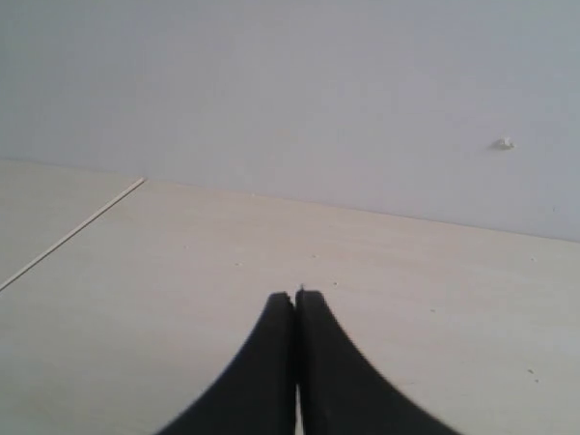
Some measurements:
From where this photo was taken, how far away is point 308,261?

582 mm

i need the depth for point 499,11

556 mm

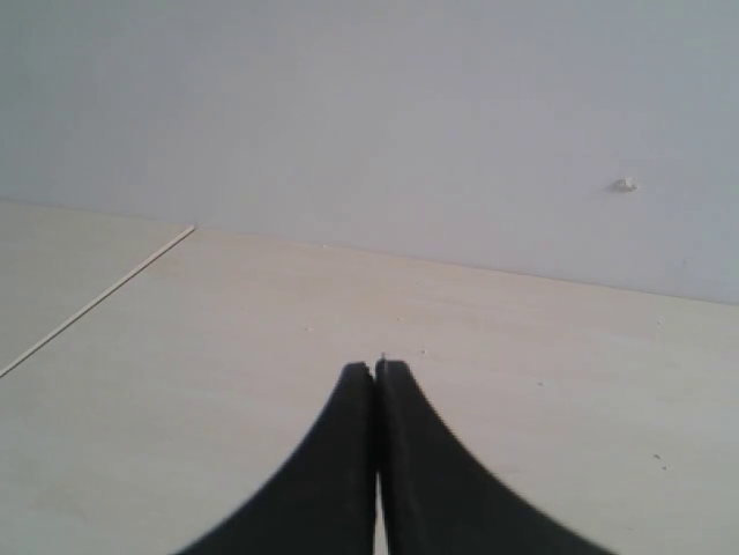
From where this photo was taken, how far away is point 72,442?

407 mm

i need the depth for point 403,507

69 mm

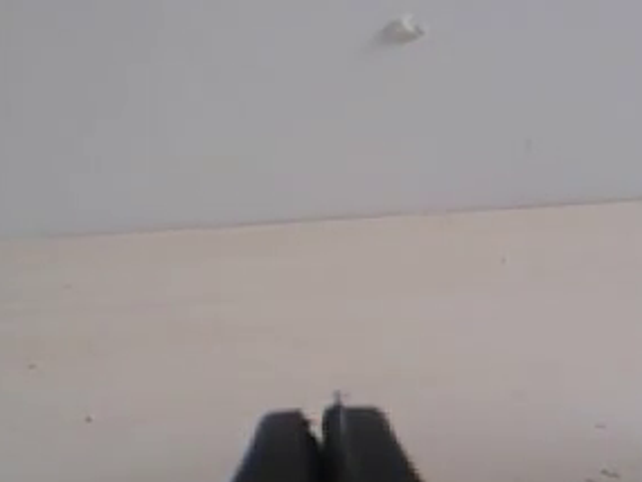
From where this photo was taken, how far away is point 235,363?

578 mm

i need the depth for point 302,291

649 mm

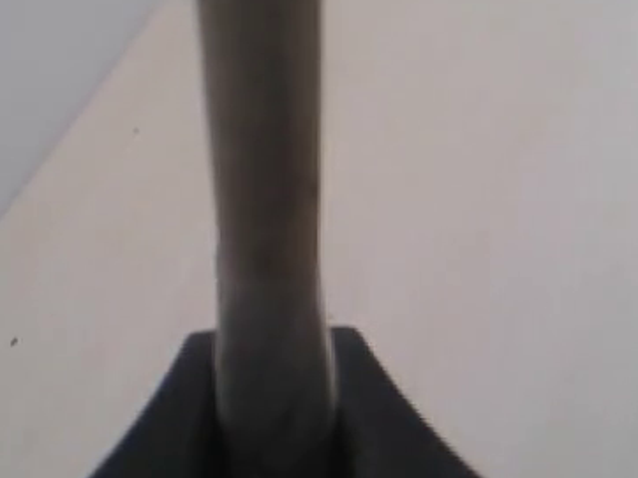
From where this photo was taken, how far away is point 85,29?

418 mm

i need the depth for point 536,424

242 mm

